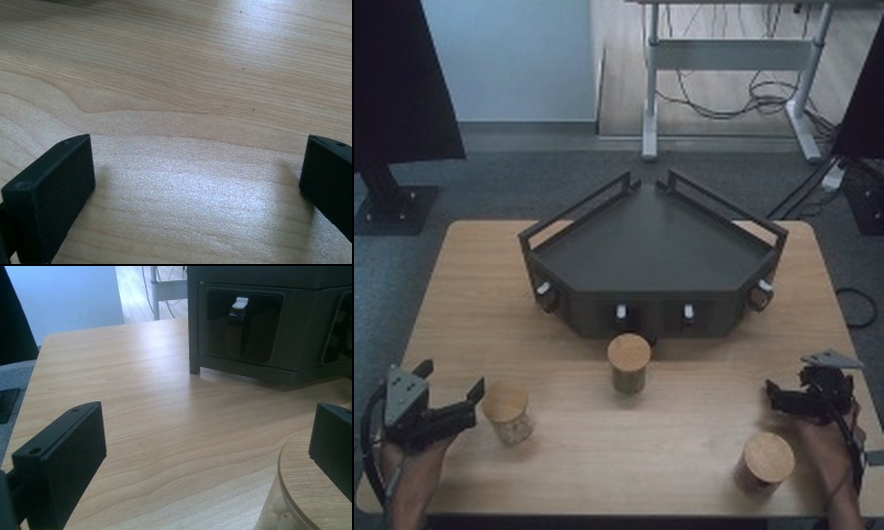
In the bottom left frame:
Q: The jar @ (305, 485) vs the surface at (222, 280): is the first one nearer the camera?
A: Yes
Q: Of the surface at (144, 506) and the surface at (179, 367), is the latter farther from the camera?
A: Yes
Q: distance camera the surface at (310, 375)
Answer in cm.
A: The camera is 28.2 centimeters from the surface at (310, 375).
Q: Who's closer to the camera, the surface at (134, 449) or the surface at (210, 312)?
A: The surface at (134, 449) is in front.
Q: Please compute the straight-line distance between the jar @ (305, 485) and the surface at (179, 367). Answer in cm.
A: Close to 27.2 centimeters.
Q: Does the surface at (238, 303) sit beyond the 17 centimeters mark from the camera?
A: Yes
